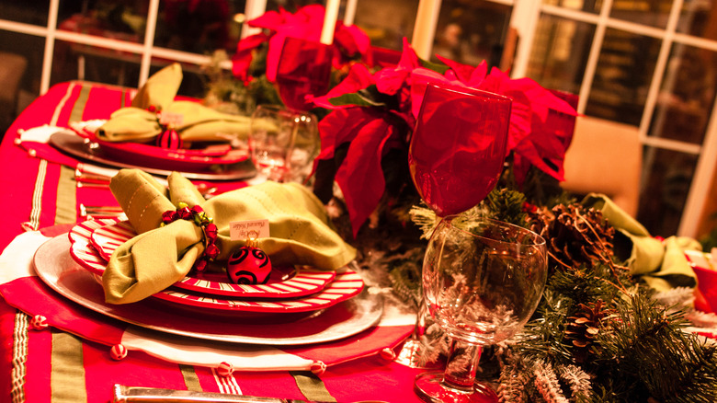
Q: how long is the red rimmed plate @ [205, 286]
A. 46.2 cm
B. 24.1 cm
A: B
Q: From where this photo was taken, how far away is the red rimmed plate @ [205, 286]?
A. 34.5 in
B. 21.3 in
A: A
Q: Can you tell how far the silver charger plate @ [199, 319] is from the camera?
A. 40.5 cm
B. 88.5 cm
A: B
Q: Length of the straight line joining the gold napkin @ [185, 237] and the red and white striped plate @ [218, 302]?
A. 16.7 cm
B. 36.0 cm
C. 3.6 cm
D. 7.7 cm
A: D
